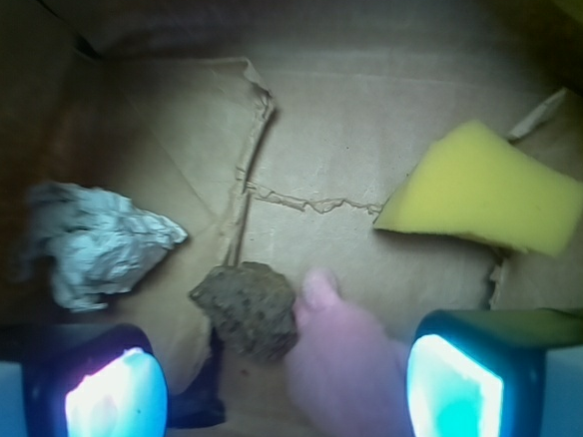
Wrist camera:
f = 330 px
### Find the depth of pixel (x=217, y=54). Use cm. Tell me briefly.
Measured from the camera, pixel (x=217, y=54) is 15.4 centimetres away.

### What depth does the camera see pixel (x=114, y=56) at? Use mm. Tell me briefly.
In camera coordinates, pixel (x=114, y=56) has a depth of 155 millimetres.

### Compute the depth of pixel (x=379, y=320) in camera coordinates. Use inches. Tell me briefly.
From where the picture was taken, pixel (x=379, y=320) is about 5.4 inches away.

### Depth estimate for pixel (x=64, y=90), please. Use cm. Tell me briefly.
Measured from the camera, pixel (x=64, y=90) is 14.5 centimetres away.

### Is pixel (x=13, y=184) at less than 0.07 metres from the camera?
No

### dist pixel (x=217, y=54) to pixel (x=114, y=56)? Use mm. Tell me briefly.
The real-world distance between pixel (x=217, y=54) and pixel (x=114, y=56) is approximately 52 millimetres.

